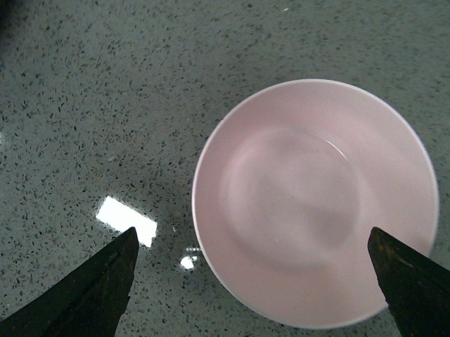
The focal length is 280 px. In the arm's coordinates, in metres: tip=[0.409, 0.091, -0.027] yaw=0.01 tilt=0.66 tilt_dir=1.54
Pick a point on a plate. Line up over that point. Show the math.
Plate: at (313, 164)
Spot straight below the gripper: (234, 225)
Error right in the image ≈ 0.047 m
Error up in the image ≈ 0.037 m
Image right, in the arm's axes = (cos(yaw), sin(yaw)) = (cos(0.01), sin(0.01)) = (1.000, 0.010)
Image up, in the arm's axes = (-sin(yaw), cos(yaw)) = (-0.010, 1.000)
Move = error right × image right + error up × image up = 0.047 × (1.000, 0.010) + 0.037 × (-0.010, 1.000) = (0.047, 0.037) m
Goal = tip + move = (0.409, 0.091) + (0.047, 0.037) = (0.456, 0.128) m
Length of the move = √(0.047² + 0.037²) = 0.060 m
Already lined up (within 0.02 m)? 0.060 ≥ 0.02, so no
